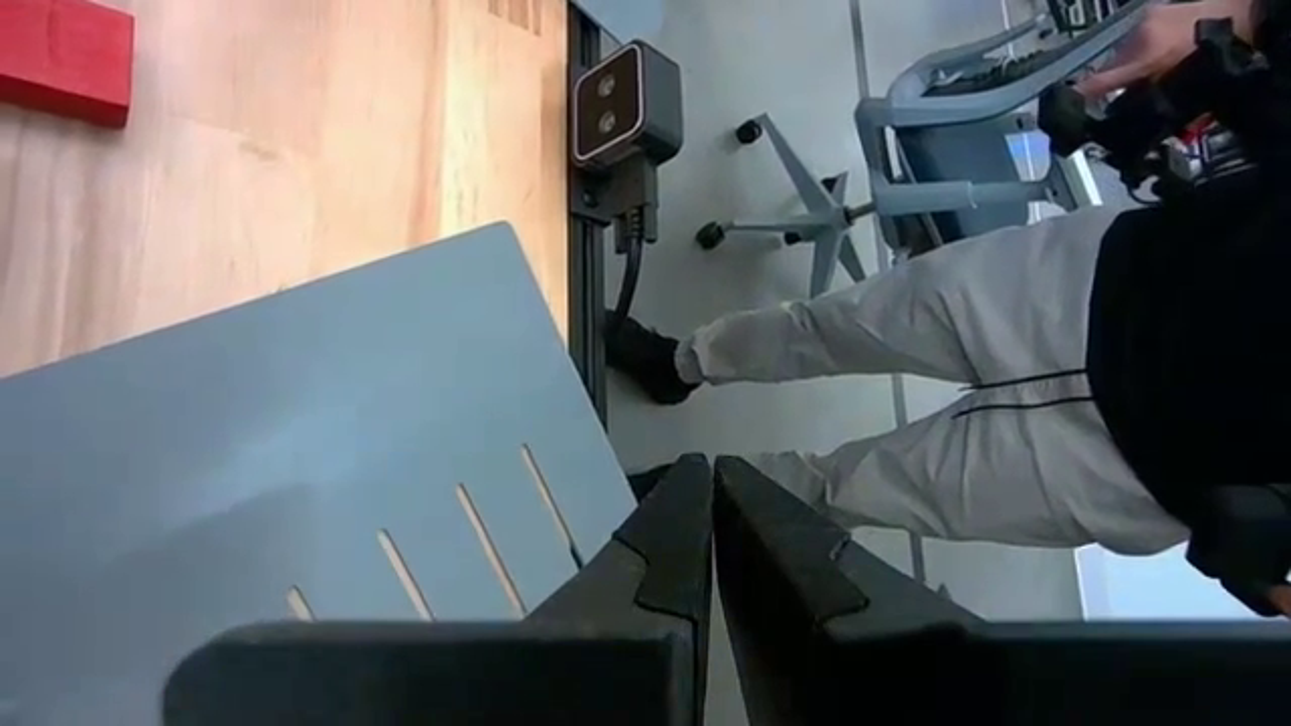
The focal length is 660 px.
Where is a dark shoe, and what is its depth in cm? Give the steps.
Position in the image: (638, 349)
Edge pixels: (636, 381), (669, 339)
Size in the image = sqrt((669 - 636)^2 + (381 - 339)^2) = 53 px
True size: about 11.5 cm
Depth = focal length * true size / size in the image = 660 * 11.5 / 53 = 143.2 cm
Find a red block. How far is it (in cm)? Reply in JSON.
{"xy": [65, 37], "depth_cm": 17.6}
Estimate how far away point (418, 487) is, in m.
0.23
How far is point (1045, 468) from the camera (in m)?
0.75
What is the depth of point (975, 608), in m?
2.32
